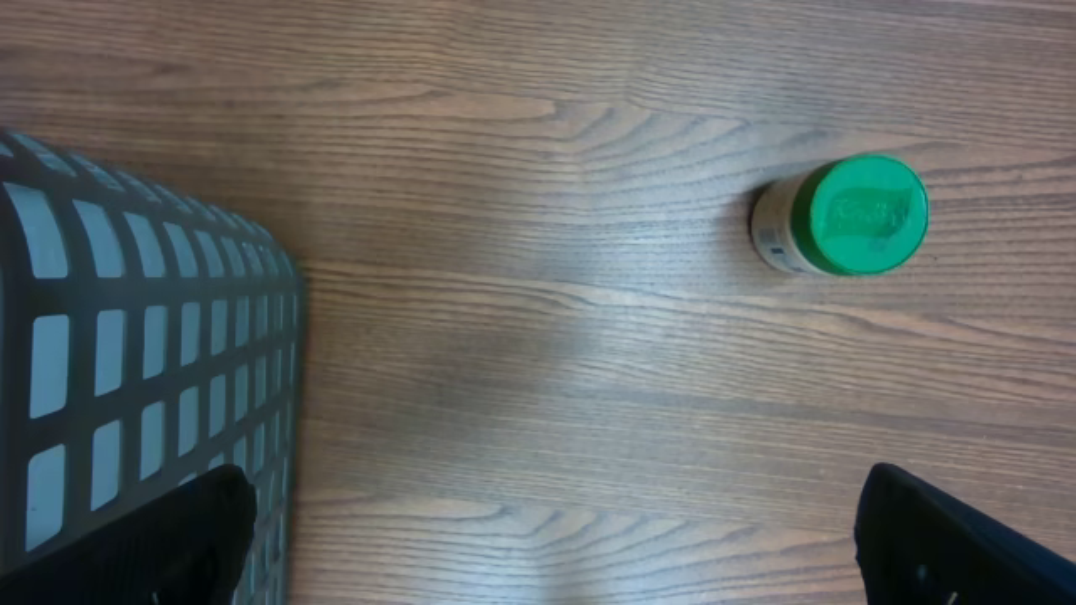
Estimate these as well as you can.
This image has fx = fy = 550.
**Estimate the camera's range to the green plastic lid. Reply in plain English.**
It's about 0.293 metres away.

**For the green plastic lid, is its width over 0.12 metres?**
no

